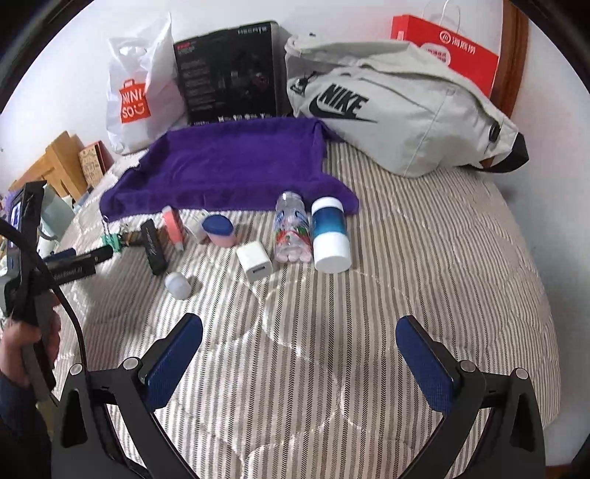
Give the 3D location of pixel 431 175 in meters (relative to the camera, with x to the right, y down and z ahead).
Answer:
(0.226, -0.129, 0.327)

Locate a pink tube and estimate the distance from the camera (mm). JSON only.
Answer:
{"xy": [173, 227], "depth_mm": 257}

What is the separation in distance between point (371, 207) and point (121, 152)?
0.60 m

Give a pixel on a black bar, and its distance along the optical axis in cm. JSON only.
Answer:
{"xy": [153, 248], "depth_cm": 23.1}

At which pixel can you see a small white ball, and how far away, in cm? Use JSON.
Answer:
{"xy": [178, 283], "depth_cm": 20.0}

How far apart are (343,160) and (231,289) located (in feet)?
0.87

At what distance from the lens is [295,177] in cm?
31.1

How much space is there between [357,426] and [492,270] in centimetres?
24.9

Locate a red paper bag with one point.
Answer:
(453, 48)

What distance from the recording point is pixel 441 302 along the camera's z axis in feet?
0.66

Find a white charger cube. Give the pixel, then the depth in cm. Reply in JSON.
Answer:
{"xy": [254, 264], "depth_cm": 20.6}

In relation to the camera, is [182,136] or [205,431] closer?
[205,431]

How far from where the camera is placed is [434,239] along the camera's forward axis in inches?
9.74

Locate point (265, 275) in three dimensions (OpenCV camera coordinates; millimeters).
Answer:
(-34, 25, 224)

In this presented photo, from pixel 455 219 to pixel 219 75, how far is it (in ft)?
1.66

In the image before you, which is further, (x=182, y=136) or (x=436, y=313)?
(x=182, y=136)

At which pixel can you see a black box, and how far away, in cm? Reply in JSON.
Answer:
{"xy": [229, 70], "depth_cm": 33.2}

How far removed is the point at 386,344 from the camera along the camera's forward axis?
0.18 metres

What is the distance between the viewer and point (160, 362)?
66 millimetres

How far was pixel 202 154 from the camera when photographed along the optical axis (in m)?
0.36

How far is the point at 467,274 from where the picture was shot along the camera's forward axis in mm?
217

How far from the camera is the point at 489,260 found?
22.6 centimetres

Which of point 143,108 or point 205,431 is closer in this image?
point 205,431
